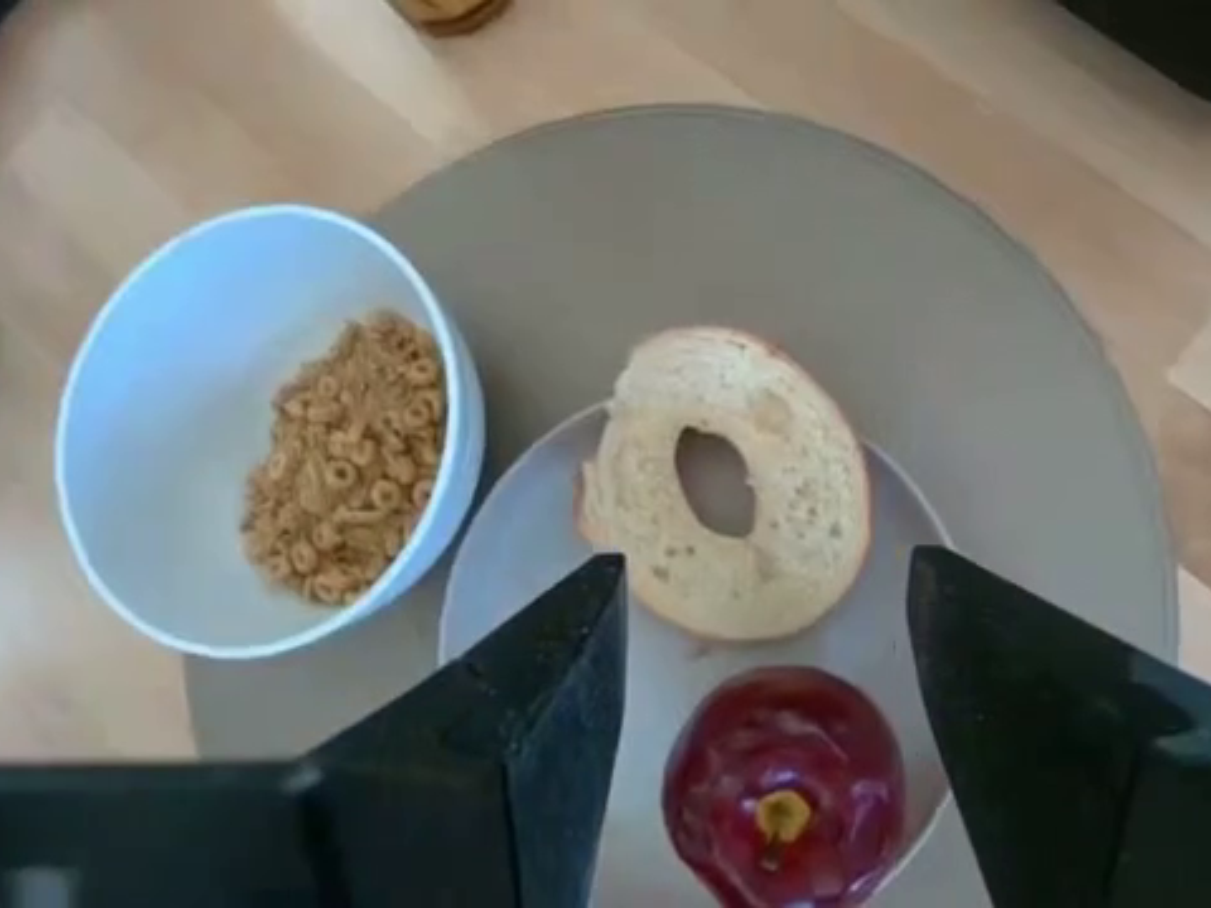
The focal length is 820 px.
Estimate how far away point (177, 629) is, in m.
0.265
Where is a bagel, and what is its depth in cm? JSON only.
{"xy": [725, 480], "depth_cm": 28.1}
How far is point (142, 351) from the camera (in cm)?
29.6
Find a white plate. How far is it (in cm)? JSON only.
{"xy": [510, 578], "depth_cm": 30.1}
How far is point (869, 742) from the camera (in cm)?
21.3
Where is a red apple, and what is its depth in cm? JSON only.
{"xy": [783, 783], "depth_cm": 20.4}
